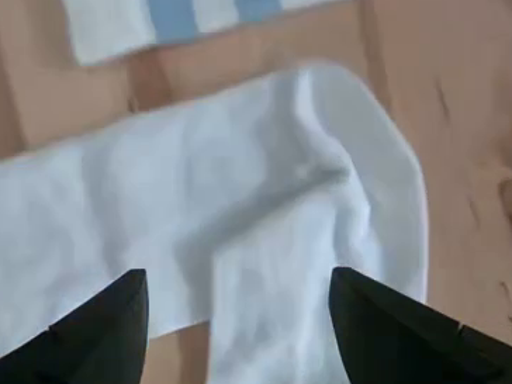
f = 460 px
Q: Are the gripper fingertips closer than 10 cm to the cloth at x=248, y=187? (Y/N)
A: Y.
